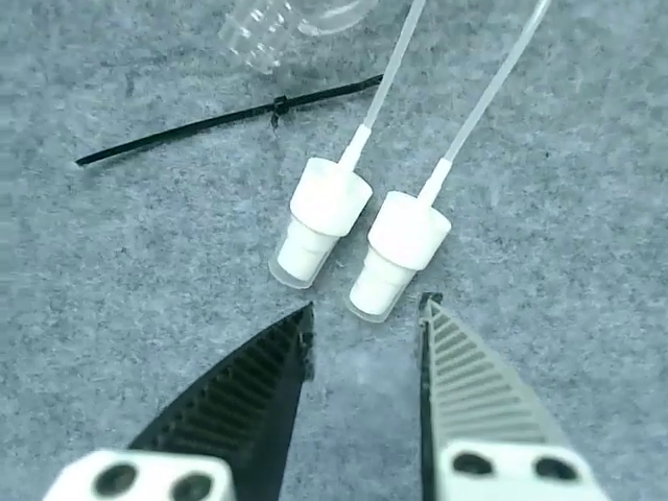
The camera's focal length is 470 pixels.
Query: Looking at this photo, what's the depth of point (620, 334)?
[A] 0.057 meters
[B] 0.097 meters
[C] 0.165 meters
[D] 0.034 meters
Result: C
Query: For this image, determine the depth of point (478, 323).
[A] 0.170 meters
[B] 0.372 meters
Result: A
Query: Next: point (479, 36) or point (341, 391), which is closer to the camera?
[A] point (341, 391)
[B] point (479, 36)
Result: B
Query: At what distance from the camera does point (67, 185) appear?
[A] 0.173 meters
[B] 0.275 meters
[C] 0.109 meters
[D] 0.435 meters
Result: A
